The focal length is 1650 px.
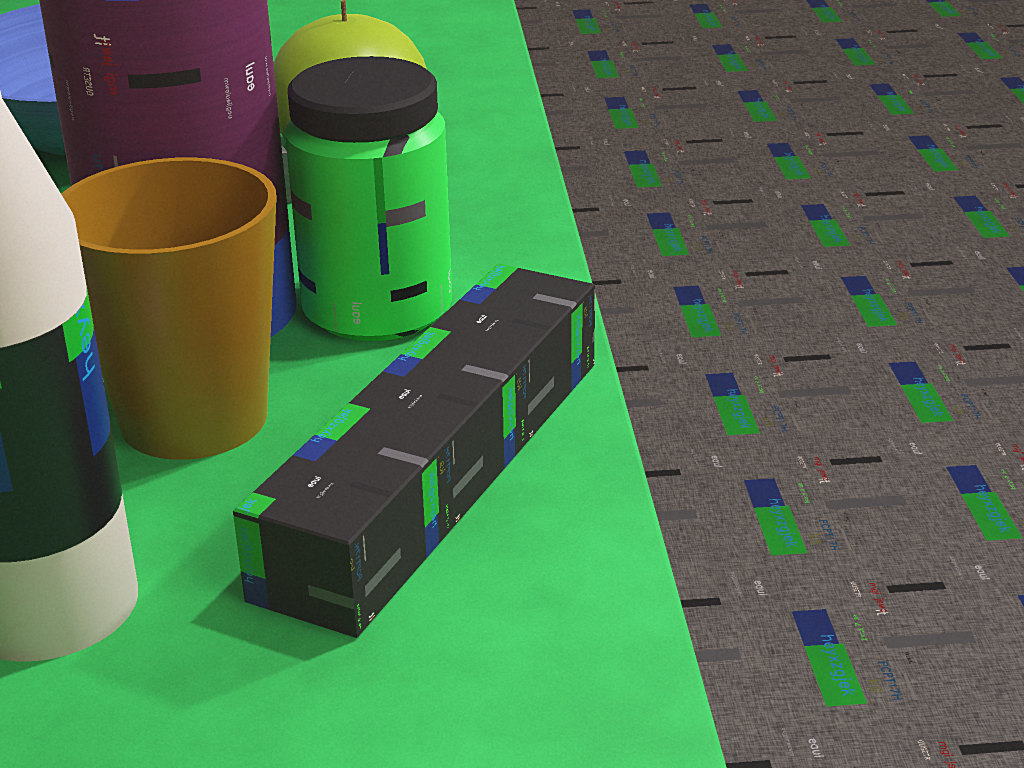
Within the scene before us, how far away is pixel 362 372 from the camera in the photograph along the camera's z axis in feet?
2.23

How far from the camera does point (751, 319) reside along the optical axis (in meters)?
2.42

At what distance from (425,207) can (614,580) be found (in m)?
0.19

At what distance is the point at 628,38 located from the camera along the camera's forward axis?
11.342 feet

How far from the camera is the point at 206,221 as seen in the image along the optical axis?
0.65m

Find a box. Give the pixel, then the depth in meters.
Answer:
(414, 450), 0.560 meters

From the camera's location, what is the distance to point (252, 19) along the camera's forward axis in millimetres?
643

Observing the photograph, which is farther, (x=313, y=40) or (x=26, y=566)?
(x=313, y=40)

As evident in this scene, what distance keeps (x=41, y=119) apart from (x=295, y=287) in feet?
0.58

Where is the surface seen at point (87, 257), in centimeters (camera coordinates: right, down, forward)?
(-14.8, -4.4, 57.7)

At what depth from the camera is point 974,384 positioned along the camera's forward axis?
2.26 m

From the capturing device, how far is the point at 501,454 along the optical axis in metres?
0.61

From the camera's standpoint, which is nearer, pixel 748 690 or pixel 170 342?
pixel 170 342

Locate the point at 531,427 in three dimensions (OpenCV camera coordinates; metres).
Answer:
(0.007, 0.017, 0.633)

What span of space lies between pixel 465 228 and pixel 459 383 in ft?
0.69

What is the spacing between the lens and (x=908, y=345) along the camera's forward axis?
2351mm

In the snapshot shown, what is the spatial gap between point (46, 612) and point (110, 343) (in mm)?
117

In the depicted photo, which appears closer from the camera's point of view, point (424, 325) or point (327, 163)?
point (327, 163)
